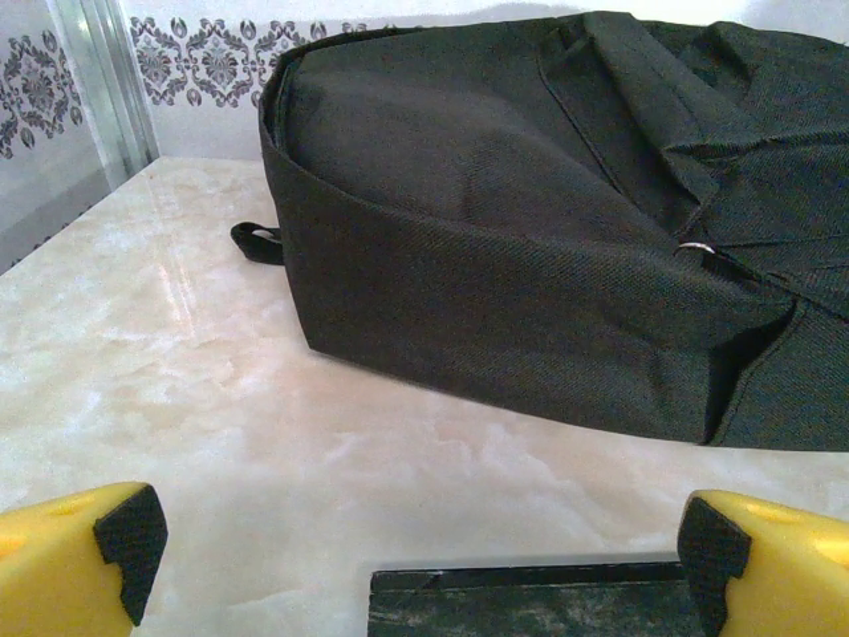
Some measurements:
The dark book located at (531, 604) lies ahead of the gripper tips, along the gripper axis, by 3.1 cm.
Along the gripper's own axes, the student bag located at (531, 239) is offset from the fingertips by 3.5 cm right, 2.4 cm up and 8.9 cm forward.
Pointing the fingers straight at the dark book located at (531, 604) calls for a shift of 3.3 cm right and 6.9 cm down.
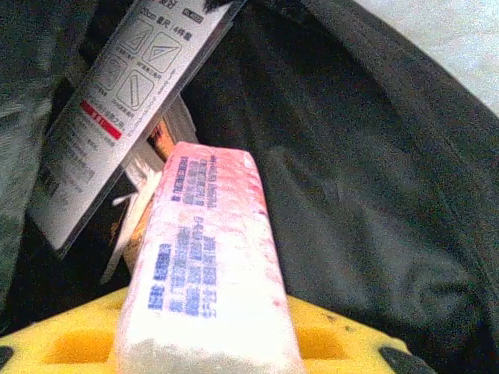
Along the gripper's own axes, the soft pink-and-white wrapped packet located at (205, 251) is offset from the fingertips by 0.1 cm right, 2.4 cm up and 1.0 cm back.
